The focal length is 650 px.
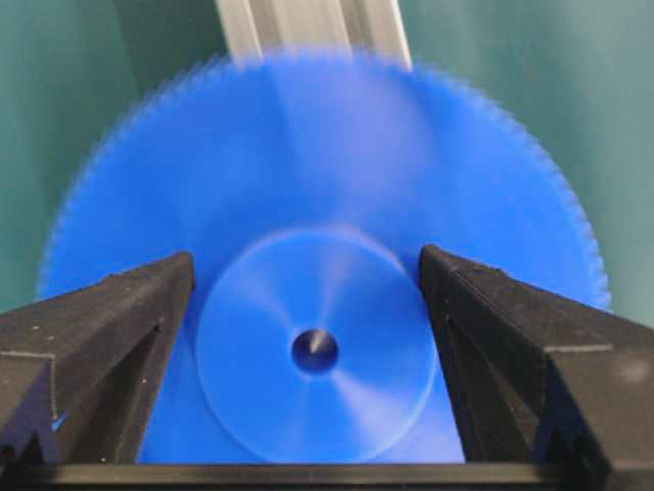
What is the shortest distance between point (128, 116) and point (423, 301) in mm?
169

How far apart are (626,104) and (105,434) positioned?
0.22 m

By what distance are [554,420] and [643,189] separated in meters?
0.19

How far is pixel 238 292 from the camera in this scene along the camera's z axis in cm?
16.3

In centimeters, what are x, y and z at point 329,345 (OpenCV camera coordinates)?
(0.4, 2.6, 16.5)

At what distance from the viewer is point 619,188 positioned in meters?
0.25

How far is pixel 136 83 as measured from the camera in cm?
26.9

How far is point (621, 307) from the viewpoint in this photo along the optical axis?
0.26 metres

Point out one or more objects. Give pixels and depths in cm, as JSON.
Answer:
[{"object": "shaft", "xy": [316, 349], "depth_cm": 16.5}]

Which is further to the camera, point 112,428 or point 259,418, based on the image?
point 259,418

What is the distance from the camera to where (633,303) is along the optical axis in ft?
0.86

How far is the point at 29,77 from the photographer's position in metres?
0.28

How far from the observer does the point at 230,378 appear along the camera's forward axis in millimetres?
164

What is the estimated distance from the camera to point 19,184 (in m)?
0.29

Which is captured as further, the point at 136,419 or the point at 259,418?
the point at 259,418

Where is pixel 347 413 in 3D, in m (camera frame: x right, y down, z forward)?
(0.008, 0.043, 0.164)

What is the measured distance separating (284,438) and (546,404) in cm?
8.6

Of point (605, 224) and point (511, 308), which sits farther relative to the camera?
point (605, 224)
